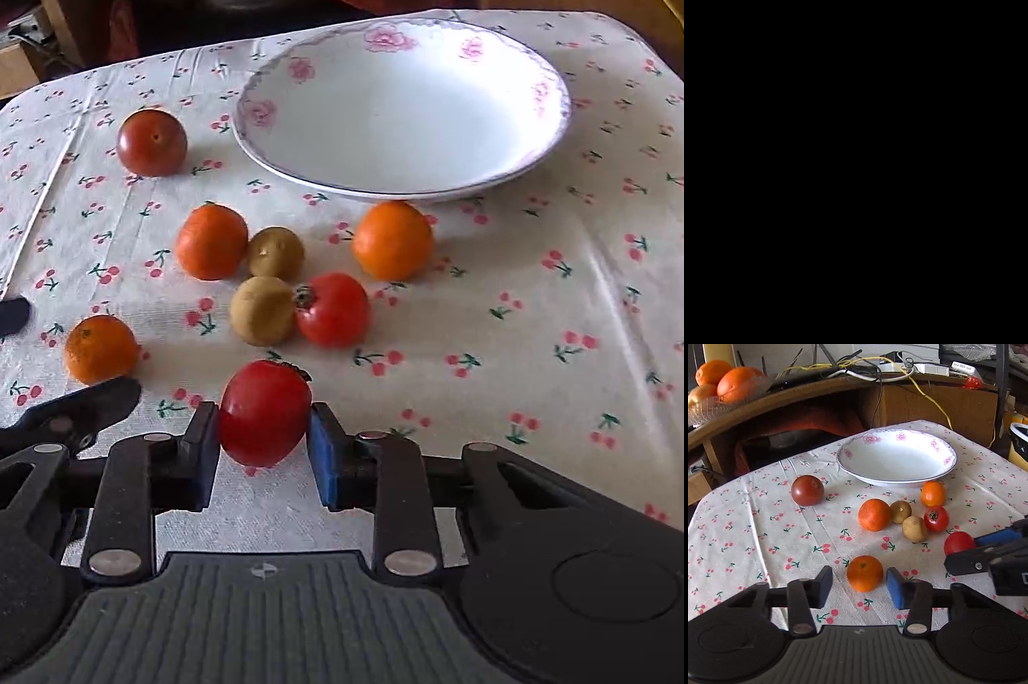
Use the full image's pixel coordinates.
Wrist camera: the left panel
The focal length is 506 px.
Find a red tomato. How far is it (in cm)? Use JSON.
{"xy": [264, 411], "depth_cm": 13.5}
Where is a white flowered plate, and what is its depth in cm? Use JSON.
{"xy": [501, 50], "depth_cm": 25.5}
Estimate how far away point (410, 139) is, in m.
0.256
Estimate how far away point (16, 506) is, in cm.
6.4
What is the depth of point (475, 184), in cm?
18.4
